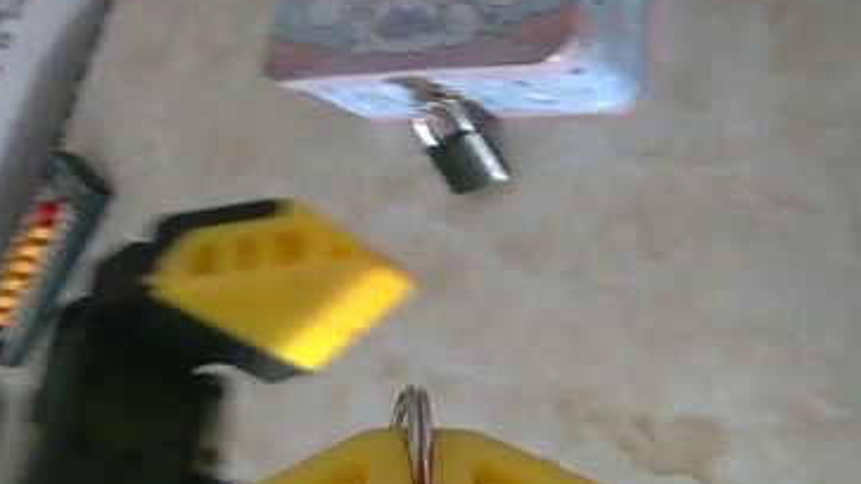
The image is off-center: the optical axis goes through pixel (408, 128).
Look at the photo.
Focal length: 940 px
position of the padlock wrt camera, x right, y up, z forward, units m?
0.026, -0.012, 0.444

